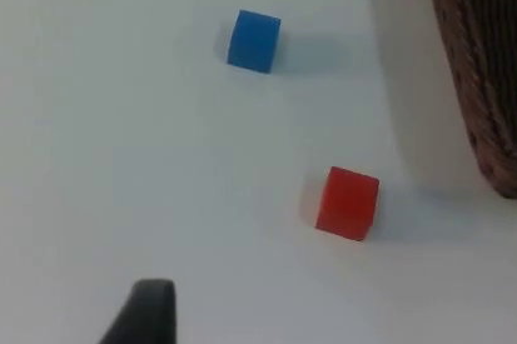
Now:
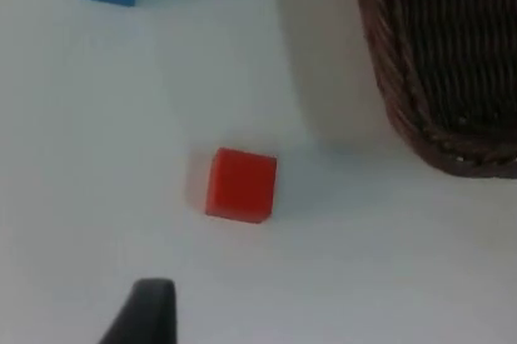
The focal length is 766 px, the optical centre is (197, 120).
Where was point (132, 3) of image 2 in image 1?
[268, 71]
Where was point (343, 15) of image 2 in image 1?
[441, 95]
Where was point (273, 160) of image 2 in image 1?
[376, 181]
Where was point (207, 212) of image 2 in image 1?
[317, 226]
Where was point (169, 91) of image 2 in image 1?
[292, 136]
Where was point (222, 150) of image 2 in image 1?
[333, 169]
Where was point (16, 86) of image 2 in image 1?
[173, 120]
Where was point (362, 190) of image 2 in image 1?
[455, 229]
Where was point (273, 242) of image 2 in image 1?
[374, 259]
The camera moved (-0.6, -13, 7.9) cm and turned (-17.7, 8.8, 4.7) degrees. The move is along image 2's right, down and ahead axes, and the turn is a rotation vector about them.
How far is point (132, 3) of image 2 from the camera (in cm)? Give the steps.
In image 1: (268, 71)
Lens distortion: small
Without the rotation = (268, 71) rotated by (17.7, -8.8, -4.7) degrees = (135, -181)
Parallax in y = -181 − 3 = -184 px
Pixels from centre = -181 − 120 = -301 px
Depth = (focal length × move down − pixels from centre × move ahead) / parallax = (766 × (-13) − (-301) × 7.9) / (-184) = (-9958 − (-2377.9)) / (-184) = -7580.1 / (-184) = 41.2 cm
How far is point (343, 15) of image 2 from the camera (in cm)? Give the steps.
In image 1: (441, 95)
Lens distortion: small
Without the rotation = (441, 95) rotated by (17.7, -8.8, -4.7) degrees = (314, -163)
Parallax in y = -163 − 15 = -178 px
Pixels from centre = -163 − 120 = -283 px
Depth = (focal length × move down − pixels from centre × move ahead) / parallax = (766 × (-13) − (-283) × 7.9) / (-178) = (-9958 − (-2235.7)) / (-178) = -7722.3 / (-178) = 43.4 cm
